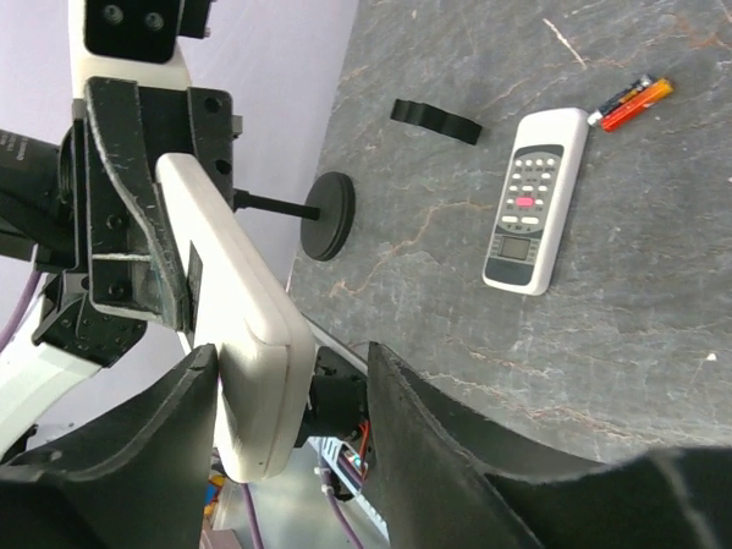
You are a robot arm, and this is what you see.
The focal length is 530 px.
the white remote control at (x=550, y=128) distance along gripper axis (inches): 10
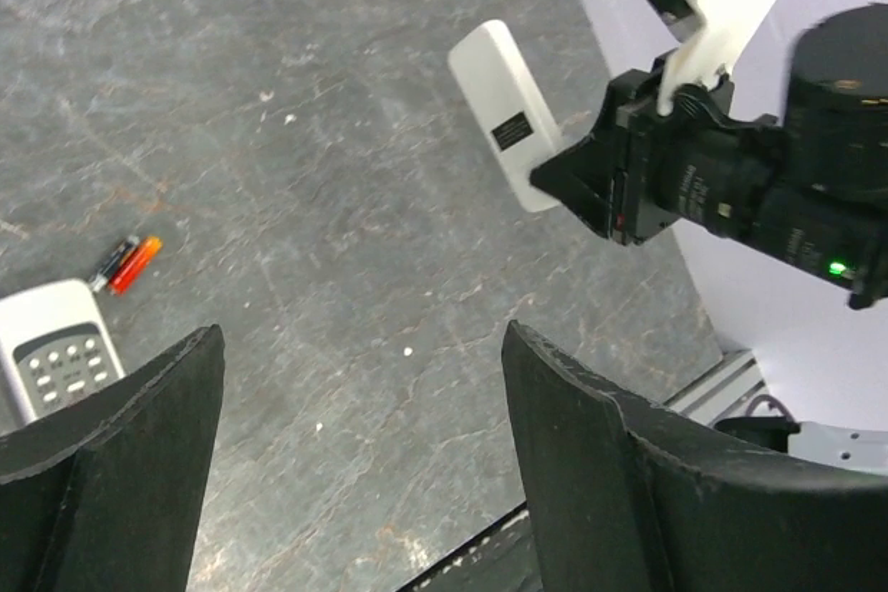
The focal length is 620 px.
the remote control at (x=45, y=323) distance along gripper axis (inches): 4
